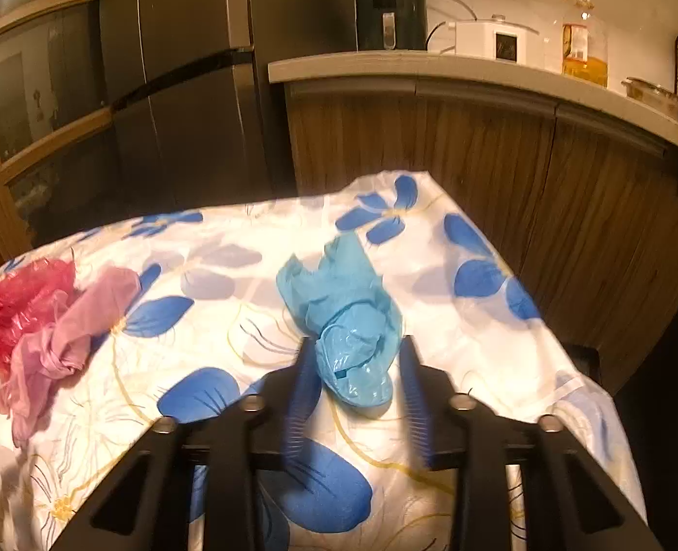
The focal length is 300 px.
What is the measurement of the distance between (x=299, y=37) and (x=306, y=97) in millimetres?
237

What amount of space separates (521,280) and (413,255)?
60.8cm

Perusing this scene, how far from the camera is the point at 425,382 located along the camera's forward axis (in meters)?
0.090

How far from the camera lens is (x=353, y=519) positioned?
0.256ft

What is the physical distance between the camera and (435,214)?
9.16 inches

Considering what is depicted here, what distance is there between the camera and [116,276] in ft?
0.530

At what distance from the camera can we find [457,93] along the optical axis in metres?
0.479

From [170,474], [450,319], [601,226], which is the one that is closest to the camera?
[170,474]

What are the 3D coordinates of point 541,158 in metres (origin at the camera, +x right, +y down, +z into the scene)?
(0.406, -0.239, 0.474)

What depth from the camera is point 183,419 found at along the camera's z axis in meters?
0.105

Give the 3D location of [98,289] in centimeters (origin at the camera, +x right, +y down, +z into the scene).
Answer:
(-15.2, 0.9, 14.5)

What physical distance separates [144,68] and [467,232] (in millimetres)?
936

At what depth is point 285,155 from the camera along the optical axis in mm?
734

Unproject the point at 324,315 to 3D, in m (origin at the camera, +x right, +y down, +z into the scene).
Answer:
(-0.007, 0.018, 0.135)

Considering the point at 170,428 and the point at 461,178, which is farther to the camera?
the point at 461,178

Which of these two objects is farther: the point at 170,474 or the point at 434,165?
the point at 434,165

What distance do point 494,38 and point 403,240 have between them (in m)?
0.723

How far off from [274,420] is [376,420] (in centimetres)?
5.5

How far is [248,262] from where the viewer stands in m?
0.209

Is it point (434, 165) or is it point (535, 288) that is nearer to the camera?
point (434, 165)

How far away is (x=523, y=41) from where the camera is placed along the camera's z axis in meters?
0.480

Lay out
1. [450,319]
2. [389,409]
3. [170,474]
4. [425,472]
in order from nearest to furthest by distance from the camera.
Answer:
[170,474]
[425,472]
[389,409]
[450,319]

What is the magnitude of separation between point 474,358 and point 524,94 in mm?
559
